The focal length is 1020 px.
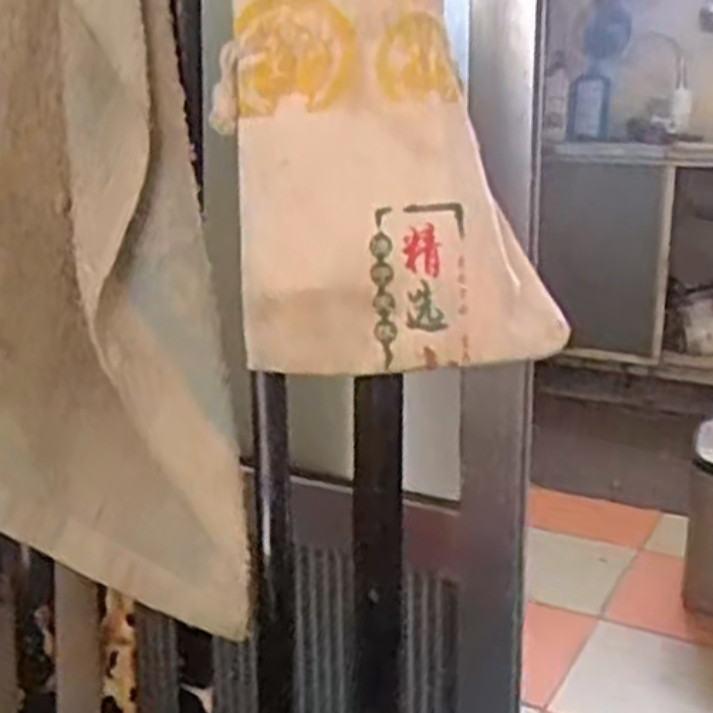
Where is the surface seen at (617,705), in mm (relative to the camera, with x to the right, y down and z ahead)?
(429, 572, 1711)

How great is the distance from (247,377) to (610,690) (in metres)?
1.374

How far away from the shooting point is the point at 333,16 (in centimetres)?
53.5

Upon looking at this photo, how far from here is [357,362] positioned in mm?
555

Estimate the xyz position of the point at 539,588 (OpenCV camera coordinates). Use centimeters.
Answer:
(34.6, 43.9, 196.0)

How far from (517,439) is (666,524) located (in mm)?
1570

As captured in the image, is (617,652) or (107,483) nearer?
(107,483)

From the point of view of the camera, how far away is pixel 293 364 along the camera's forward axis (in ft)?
1.812

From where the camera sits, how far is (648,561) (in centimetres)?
208.6

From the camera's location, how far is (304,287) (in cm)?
56.2

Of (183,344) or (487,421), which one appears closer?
(183,344)

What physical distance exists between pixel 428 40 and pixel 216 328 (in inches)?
7.72

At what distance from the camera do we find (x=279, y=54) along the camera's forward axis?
1.768 feet

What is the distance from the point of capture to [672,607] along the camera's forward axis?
1.929m

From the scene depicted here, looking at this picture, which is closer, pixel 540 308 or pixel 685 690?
pixel 540 308

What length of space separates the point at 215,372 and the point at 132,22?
7.39 inches

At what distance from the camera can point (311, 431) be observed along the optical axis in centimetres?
89.1

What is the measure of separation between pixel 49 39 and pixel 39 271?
119 millimetres

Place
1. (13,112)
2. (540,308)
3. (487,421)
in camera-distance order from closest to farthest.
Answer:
1. (13,112)
2. (540,308)
3. (487,421)

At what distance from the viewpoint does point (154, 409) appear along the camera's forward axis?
54.3 cm

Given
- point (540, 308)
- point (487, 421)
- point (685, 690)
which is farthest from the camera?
point (685, 690)

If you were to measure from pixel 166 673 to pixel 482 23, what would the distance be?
1.683ft

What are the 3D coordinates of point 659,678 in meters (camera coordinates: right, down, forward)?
(0.511, 0.540, 1.749)
